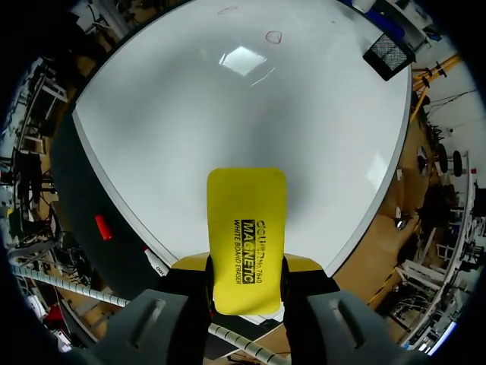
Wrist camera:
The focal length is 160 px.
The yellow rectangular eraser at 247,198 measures 4.3cm across.
